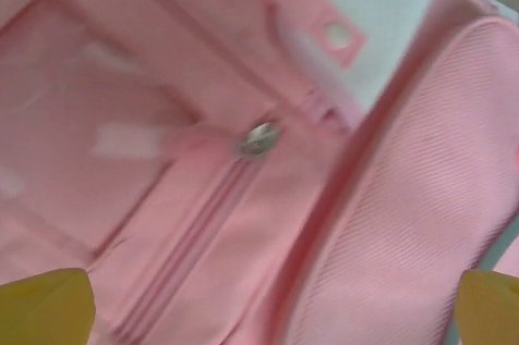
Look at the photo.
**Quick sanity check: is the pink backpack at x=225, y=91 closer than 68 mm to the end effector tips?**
Nope

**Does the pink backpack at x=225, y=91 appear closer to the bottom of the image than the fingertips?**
Nope

